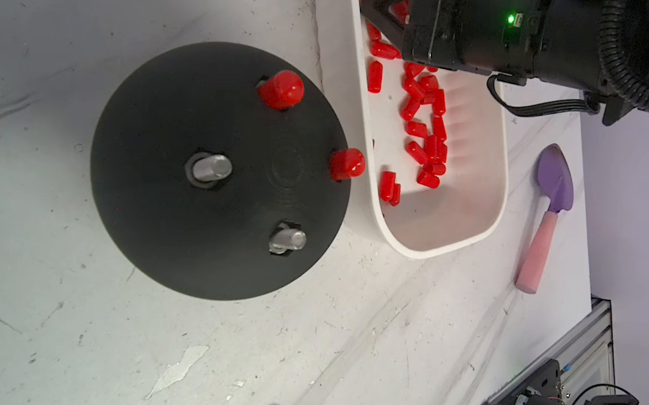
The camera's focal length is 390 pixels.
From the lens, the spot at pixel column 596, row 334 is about 587 mm away.
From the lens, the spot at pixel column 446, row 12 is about 233 mm away.
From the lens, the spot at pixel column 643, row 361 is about 588 mm away.
